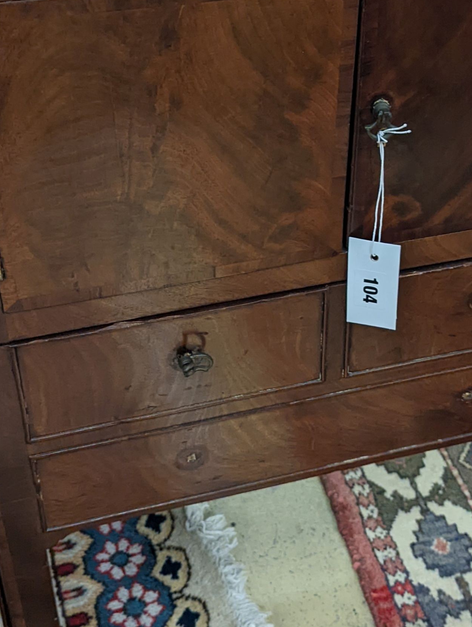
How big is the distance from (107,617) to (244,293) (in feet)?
1.98

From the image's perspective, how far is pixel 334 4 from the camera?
2.45 ft

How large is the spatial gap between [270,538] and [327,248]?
25.1 inches

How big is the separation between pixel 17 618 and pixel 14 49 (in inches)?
23.7

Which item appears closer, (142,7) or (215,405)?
(142,7)

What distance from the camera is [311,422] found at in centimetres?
102

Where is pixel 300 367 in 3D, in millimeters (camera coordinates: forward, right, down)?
(968, 60, 49)

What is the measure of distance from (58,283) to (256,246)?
6.4 inches

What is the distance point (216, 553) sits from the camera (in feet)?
4.57

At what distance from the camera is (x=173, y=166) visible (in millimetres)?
799

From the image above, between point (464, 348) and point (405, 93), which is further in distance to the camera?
point (464, 348)

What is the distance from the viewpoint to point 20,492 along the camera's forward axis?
97 centimetres

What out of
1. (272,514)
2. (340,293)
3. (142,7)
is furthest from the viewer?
(272,514)

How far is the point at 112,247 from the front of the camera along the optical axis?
0.83m

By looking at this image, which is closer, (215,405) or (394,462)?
(215,405)

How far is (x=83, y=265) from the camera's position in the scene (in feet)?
2.74

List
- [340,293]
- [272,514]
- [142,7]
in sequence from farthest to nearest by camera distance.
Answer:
[272,514], [340,293], [142,7]

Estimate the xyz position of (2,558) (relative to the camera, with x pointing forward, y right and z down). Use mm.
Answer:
(1016, -217, 227)

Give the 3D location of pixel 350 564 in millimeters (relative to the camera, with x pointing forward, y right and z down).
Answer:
(1377, 151, 324)

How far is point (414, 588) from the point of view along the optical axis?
1.34 m

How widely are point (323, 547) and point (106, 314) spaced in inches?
25.7

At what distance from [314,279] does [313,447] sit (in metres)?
0.21

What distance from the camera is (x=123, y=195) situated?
2.64 feet
